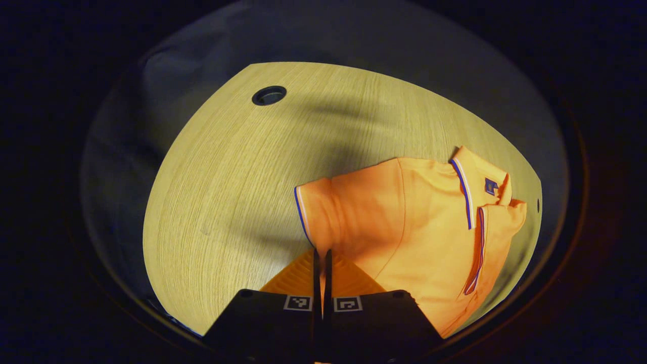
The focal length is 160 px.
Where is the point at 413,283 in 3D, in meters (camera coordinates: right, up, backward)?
(0.102, -0.128, -0.132)

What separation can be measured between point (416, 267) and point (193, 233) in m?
0.265

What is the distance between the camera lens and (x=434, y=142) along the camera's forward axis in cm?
18.0

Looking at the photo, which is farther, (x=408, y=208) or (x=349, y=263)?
(x=408, y=208)

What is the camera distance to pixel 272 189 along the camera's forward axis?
6.27 inches

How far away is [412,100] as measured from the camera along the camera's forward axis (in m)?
0.203

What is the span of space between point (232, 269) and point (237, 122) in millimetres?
210

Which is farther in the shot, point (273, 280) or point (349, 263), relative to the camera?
point (349, 263)

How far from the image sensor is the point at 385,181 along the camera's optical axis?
6.40 inches

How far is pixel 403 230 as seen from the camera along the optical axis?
0.491 feet

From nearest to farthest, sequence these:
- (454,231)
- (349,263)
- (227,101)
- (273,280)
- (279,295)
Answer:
(279,295) → (273,280) → (349,263) → (454,231) → (227,101)

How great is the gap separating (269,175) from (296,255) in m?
0.097

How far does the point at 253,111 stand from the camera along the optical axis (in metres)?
0.188

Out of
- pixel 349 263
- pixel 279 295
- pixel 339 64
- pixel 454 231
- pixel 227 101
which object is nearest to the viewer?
pixel 279 295

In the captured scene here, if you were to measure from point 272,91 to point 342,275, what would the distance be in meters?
0.279

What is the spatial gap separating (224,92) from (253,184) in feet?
0.730

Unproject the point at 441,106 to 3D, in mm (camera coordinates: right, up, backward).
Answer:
(218, 167, -205)

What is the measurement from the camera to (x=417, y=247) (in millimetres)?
144

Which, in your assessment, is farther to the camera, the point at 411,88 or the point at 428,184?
the point at 411,88

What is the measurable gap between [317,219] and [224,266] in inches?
4.87

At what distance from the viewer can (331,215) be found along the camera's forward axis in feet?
0.494

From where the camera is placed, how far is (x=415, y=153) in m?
0.173

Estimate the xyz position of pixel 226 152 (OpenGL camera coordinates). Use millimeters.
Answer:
(-121, 47, -170)
